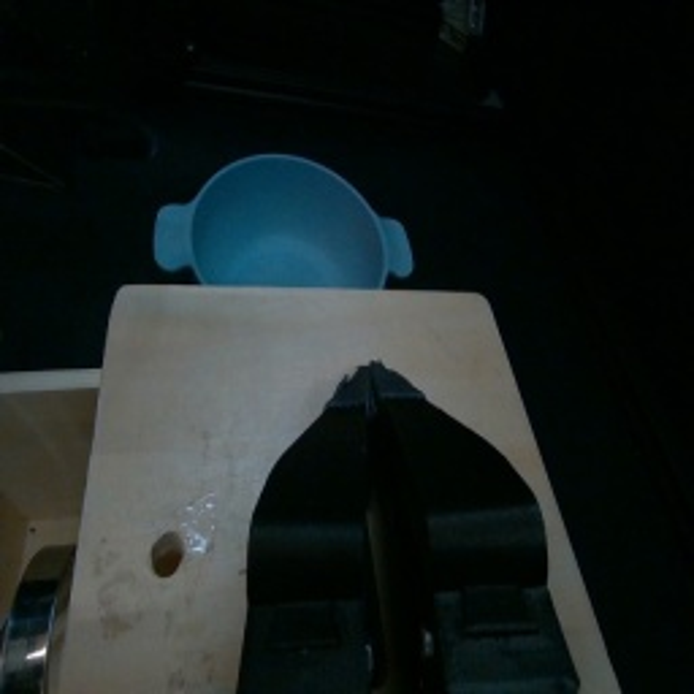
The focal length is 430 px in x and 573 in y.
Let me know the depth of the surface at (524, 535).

7.1 cm

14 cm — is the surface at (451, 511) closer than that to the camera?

yes

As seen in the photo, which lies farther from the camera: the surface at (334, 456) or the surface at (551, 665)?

the surface at (334, 456)

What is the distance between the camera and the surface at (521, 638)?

6.6 cm

